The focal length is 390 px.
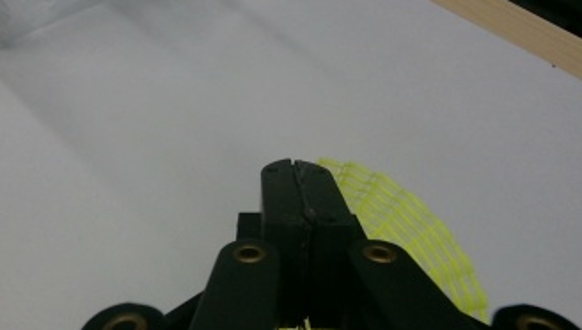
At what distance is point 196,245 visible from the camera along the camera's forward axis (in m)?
0.210

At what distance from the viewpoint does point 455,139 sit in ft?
0.890

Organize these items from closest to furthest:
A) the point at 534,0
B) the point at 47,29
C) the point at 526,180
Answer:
the point at 526,180, the point at 47,29, the point at 534,0

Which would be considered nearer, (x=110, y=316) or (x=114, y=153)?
(x=110, y=316)

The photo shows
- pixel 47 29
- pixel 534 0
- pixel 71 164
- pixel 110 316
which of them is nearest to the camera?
pixel 110 316

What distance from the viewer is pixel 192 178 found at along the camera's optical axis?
9.11 inches

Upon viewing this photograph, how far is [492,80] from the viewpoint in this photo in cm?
30.4

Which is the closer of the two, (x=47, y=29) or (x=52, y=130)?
(x=52, y=130)

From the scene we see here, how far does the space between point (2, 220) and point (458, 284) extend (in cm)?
23.4

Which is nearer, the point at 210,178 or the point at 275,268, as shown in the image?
the point at 275,268

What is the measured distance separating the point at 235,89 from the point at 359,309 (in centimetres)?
22.2

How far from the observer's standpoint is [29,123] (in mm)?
237

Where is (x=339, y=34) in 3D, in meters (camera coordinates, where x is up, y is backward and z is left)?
(0.105, -0.314, -0.038)

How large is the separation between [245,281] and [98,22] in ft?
0.978

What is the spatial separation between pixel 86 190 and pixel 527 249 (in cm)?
26.2

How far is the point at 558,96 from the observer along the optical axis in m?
0.302

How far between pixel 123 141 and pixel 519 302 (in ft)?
0.815

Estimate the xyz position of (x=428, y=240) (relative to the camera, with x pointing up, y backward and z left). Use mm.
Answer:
(-33, -171, -59)

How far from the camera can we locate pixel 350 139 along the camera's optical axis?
26.1 centimetres

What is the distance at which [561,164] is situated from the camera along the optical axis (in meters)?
0.271

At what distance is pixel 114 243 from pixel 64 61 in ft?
0.493

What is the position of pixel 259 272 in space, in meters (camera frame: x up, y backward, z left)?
(-0.019, -0.069, 0.006)

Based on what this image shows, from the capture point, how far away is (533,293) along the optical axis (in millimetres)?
222
